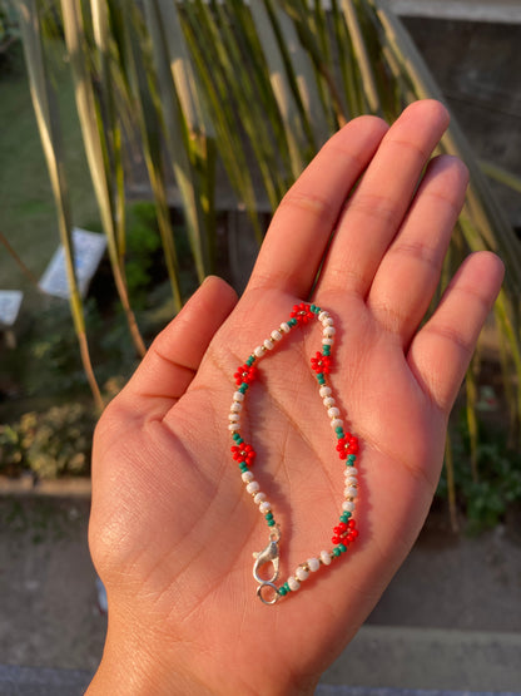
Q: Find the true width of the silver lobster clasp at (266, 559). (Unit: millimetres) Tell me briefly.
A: It measures about 7mm.
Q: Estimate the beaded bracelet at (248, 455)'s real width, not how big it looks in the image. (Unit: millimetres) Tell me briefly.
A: Probably around 38mm.
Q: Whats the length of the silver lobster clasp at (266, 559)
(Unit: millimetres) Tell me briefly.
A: I make the silver lobster clasp at (266, 559) about 14mm.
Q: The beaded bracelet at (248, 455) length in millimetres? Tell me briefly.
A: Around 89mm, longest side.
